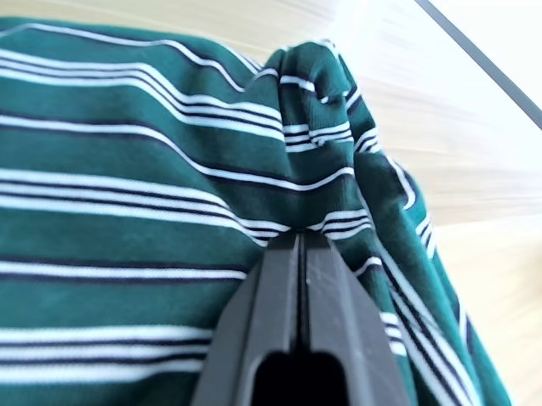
If you measured straight from the T-shirt near [127, 169] to the spot at [81, 148] with a ruler, what would you get? I need it in centimetres. Answer in JSON. Answer: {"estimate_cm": 1.7}
The spot at [249, 177] nearer to the lens than the spot at [153, 363]? Answer in JSON. Answer: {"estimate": false}
Give the depth of the T-shirt near [127, 169] relative to the camera. I need it in centimetres. Answer in JSON. Answer: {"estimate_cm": 9.0}
